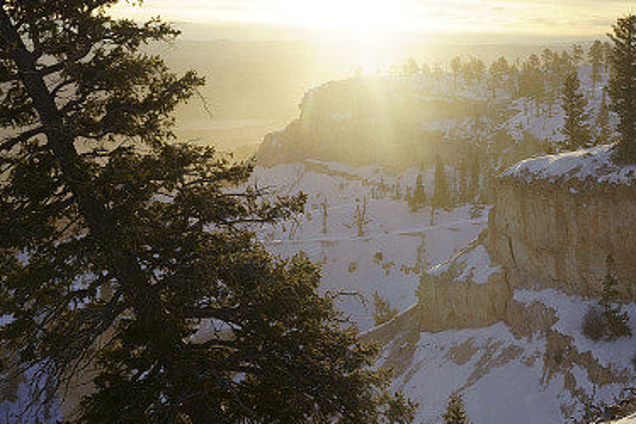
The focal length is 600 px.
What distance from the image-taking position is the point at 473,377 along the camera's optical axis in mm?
49574

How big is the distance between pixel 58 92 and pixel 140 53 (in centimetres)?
130

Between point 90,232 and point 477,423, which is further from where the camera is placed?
point 477,423

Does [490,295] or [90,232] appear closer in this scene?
[90,232]

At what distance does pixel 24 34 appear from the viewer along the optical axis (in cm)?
845

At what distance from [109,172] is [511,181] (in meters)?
47.8

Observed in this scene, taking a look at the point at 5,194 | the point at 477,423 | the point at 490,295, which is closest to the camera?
the point at 5,194

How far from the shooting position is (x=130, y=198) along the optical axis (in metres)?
8.90

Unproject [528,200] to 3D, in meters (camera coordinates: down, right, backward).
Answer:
(-1.15, 17.93, -50.28)

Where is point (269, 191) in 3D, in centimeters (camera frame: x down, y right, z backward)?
(-38, -74, -978)

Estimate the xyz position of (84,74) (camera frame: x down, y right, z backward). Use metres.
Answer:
(-1.97, -3.24, -8.60)

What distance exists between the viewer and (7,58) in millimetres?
8472

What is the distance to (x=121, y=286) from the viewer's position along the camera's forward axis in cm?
941

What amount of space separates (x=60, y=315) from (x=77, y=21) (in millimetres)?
4119

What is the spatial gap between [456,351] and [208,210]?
4789 centimetres

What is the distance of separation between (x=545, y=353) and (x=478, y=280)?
36.1 feet

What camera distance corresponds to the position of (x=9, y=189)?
871cm

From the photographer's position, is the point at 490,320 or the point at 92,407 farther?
the point at 490,320

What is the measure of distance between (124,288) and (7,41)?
381cm

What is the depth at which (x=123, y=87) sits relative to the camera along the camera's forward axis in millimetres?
8864

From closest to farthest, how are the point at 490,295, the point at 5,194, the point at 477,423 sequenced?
the point at 5,194 → the point at 477,423 → the point at 490,295

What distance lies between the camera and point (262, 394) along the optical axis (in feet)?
33.9

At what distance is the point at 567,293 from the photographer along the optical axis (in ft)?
161
